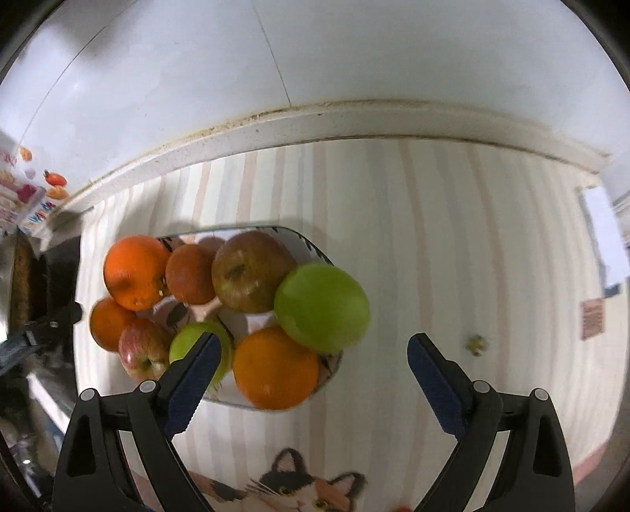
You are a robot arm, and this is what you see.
**Measured side to side, is the green apple at [321, 307] larger than 10 centimetres?**
No

**Give the 3D distance separating the white wall ledge at [354, 126] and the striped cloth at [453, 252].**
Around 16.5 centimetres

**Please compute the straight-line distance between the patterned bowl at [307, 242] and the small yellow-green scrap at [477, 345].**
Around 17.9 centimetres

**How much is the distance from the green apple at [321, 307] to the brown-red apple at [252, 272]?**
Around 5.5 centimetres

